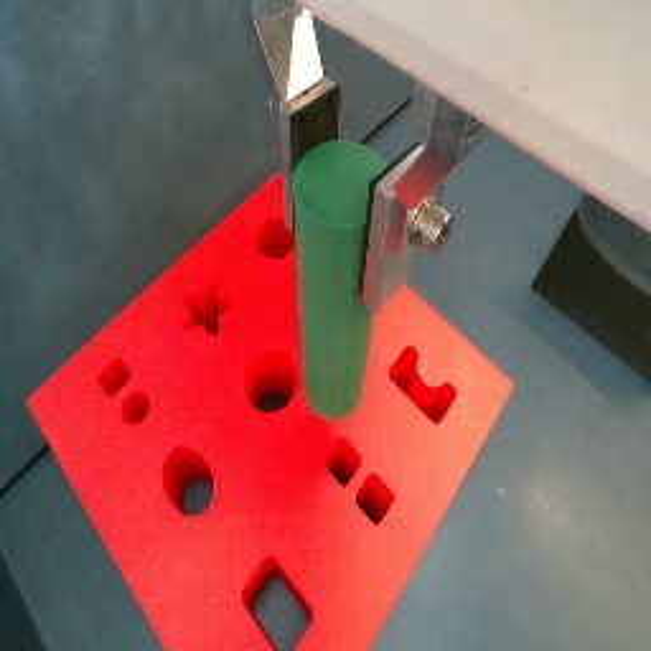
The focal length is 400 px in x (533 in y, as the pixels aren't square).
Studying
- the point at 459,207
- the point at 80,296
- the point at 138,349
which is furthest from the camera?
the point at 459,207

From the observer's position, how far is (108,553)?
0.264 metres

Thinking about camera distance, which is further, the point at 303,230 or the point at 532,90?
the point at 303,230

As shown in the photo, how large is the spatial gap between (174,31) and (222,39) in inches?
1.62

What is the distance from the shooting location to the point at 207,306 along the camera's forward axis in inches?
12.08

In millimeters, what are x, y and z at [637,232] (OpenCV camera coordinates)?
(297, -67, 366)

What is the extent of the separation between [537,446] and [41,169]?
0.395 metres

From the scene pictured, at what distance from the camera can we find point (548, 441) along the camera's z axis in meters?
0.306

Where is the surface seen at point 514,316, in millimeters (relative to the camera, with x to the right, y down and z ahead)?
(176, -8, 354)

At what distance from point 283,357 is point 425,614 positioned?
15.7cm

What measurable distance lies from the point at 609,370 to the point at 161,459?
1.166 ft

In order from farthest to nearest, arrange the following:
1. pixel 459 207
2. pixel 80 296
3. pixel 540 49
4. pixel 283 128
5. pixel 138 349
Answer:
pixel 459 207 > pixel 80 296 > pixel 138 349 > pixel 283 128 > pixel 540 49

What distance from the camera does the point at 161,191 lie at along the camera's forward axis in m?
0.323

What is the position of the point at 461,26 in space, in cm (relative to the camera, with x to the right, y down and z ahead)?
(2.4, -3.8, 6.7)

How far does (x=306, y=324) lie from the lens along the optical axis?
6.22 inches

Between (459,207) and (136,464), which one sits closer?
(136,464)

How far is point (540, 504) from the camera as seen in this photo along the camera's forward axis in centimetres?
28.6

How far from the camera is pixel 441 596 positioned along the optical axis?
0.853 ft

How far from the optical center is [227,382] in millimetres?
265

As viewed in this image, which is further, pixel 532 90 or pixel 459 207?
pixel 459 207

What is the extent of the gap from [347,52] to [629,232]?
11.99 inches

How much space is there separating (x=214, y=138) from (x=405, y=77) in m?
0.247

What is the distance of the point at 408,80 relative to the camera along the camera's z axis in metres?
0.468
